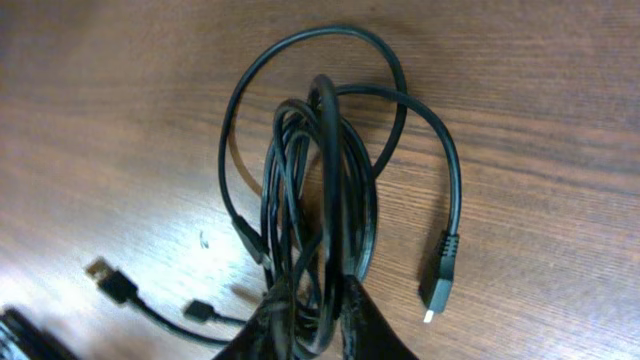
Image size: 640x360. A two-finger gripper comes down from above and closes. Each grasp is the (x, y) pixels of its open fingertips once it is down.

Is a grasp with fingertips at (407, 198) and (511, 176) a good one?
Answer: Yes

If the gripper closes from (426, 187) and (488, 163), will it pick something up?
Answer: Yes

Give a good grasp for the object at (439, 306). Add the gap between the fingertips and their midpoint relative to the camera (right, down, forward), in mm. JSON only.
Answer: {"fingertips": [[371, 197], [483, 151]], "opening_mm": 70, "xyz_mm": [62, -1, 190]}

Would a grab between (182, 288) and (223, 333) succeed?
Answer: Yes

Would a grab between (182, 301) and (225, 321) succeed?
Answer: Yes

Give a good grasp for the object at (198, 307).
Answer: [[180, 290], [224, 335]]

